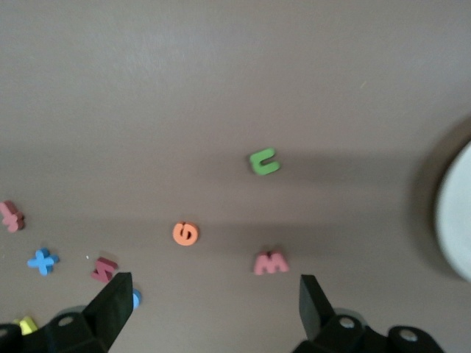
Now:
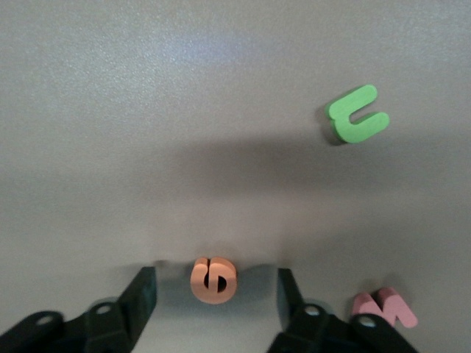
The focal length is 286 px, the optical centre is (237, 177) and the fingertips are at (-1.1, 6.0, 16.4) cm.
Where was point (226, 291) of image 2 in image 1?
[191, 239]
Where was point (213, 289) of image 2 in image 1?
[184, 237]
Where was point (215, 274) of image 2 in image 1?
[186, 230]
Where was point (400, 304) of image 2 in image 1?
[281, 259]
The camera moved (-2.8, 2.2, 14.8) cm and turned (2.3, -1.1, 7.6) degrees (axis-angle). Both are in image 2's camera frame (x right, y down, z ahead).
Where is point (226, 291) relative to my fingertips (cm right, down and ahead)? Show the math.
In image 1: (191, 239)
Lens distortion: small
Corrected for the turn = (191, 239) rotated by (-2.3, 1.1, -7.6) degrees = (206, 256)
Shift in y = 256 − 291 = -35 px
Pixels from centre = 256 − 177 = 79 px
Depth = (focal length × move down − pixels from centre × move ahead) / shift = (286 × 2.2 − 79 × 14.8) / (-35) = (629.2 − 1169.2) / (-35) = -540 / (-35) = 15.4 cm
Right of the camera = (x − centre x) × depth / focal length = (226 − 237) × 15.4 / 286 = -0.6 cm
Down from the camera = (y − centre y) × depth / focal length = (291 − 177) × 15.4 / 286 = 6.1 cm
From the fingertips = (right, down, depth) − fingertips = (-0.6, 6.1, 15.4) − (-1.1, 6.0, 16.4) = (0.5, 0.1, -1.0) cm
Would closing now pinch that exact spot? yes
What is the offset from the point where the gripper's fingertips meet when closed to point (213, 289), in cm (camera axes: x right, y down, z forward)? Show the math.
In image 1: (184, 237)
Lens distortion: small
Corrected for the turn = (184, 237) rotated by (-2.3, 1.1, -7.6) degrees = (198, 255)
Shift in y = 255 − 289 = -34 px
Pixels from centre = 255 − 177 = 78 px
Depth = (focal length × move down − pixels from centre × move ahead) / shift = (286 × 2.2 − 78 × 14.8) / (-34) = (629.2 − 1154.4) / (-34) = -525.2 / (-34) = 15.4 cm
Right of the camera = (x − centre x) × depth / focal length = (213 − 237) × 15.4 / 286 = -1.3 cm
Down from the camera = (y − centre y) × depth / focal length = (289 − 177) × 15.4 / 286 = 6.0 cm
From the fingertips = (right, down, depth) − fingertips = (-1.3, 6.0, 15.4) − (-1.1, 6.0, 16.4) = (-0.2, 0.0, -1.0) cm
Would closing now pinch that exact spot? yes
